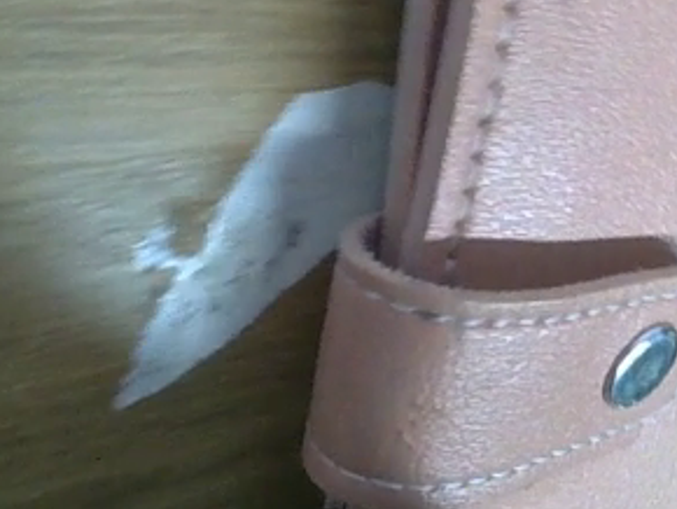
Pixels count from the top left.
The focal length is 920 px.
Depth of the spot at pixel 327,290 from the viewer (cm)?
8.7 cm
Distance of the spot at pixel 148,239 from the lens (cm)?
7.3 cm
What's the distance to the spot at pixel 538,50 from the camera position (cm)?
7.0 cm
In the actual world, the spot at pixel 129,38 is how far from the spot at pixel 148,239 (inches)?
0.6 in
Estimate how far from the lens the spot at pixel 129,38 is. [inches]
2.6 in
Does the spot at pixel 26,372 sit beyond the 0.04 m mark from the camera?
yes
